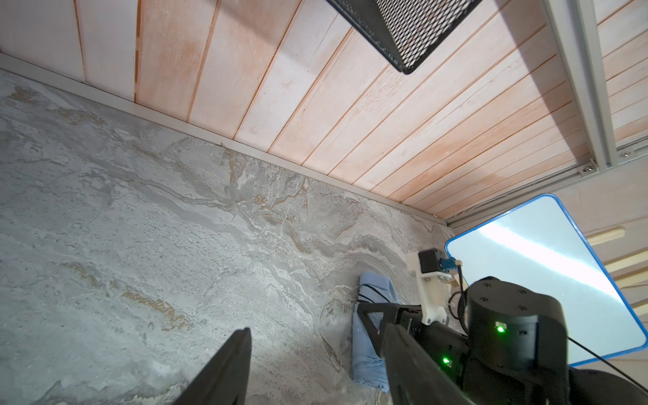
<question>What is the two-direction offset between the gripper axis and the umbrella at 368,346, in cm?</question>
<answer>7.0 centimeters right, 21.7 centimeters down</answer>
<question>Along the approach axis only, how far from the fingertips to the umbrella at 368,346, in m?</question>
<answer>0.137 meters</answer>
